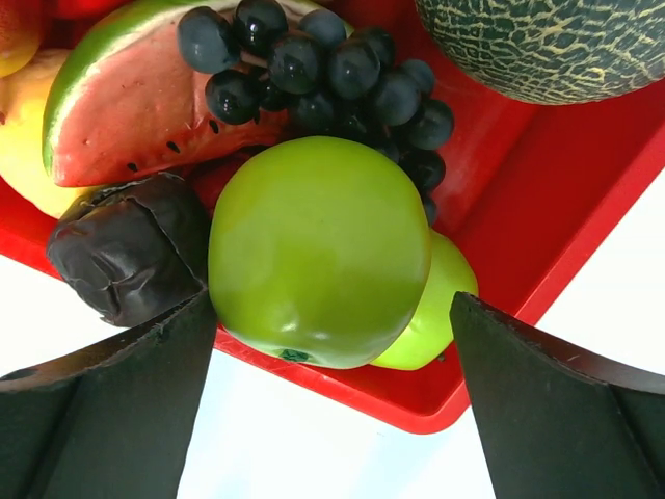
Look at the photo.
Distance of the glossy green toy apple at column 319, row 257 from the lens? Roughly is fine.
About 0.12 meters
